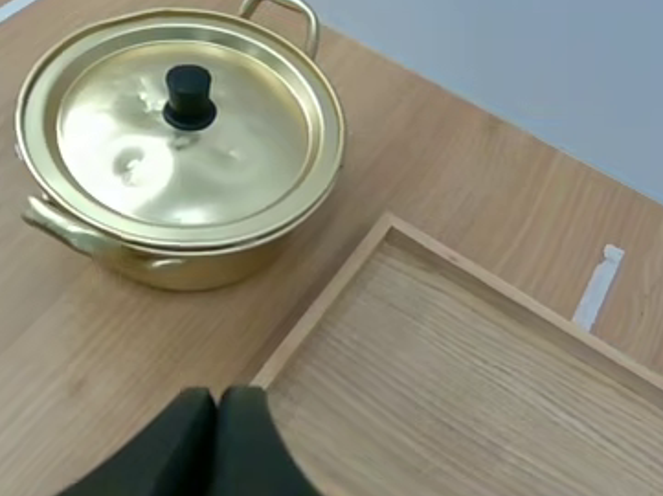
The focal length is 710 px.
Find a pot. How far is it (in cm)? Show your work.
Location: (180, 135)
Endpoints: (35, 177), (341, 118)
Apparent size = sqrt((341 - 35)^2 + (177 - 118)^2) = 312 px
Real size: about 16.0 cm
Depth = focal length * real size / apparent size = 710 * 16.0 / 312 = 36.4 cm
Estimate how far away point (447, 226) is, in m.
0.447
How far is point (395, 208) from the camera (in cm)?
45.1
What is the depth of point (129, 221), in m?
0.330
